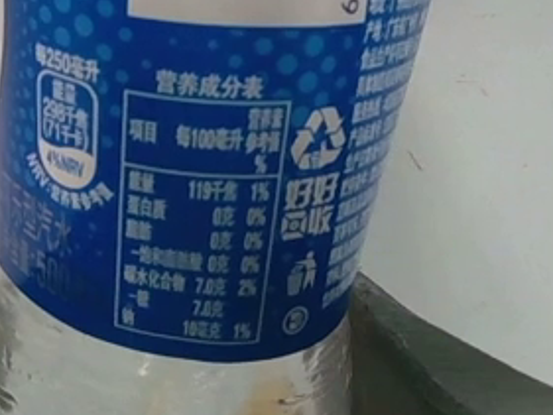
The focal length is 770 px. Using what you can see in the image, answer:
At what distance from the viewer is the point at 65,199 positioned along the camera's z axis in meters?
0.082

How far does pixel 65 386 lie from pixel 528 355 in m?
0.251

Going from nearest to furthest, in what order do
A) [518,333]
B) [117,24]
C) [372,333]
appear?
[117,24] → [372,333] → [518,333]

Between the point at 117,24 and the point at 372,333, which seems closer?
the point at 117,24

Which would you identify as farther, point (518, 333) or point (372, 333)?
point (518, 333)

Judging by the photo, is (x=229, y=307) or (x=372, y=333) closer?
(x=229, y=307)

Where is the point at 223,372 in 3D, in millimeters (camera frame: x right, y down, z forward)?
(-6, 19, 91)

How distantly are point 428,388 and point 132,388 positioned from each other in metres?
0.034

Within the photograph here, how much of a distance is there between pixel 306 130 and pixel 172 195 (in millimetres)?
15

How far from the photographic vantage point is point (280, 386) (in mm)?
95

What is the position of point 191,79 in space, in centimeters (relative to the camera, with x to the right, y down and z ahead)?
(-0.8, -1.3, 7.5)

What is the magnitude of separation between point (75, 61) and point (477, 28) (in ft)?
0.911

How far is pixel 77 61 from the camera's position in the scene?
7.5cm

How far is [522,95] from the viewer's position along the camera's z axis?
31.6 cm

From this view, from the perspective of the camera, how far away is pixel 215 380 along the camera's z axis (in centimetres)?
9.1

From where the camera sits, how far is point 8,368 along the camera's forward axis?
9.7 centimetres

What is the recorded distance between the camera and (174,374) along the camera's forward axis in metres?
0.090

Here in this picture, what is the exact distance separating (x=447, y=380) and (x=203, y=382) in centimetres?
2.8

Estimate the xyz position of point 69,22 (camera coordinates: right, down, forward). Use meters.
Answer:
(-0.021, -0.018, 0.074)

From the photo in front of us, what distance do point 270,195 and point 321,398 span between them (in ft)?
0.110

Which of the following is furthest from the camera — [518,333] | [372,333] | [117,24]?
[518,333]

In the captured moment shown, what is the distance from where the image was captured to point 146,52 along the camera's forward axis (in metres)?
0.074

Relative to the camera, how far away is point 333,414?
0.107 m
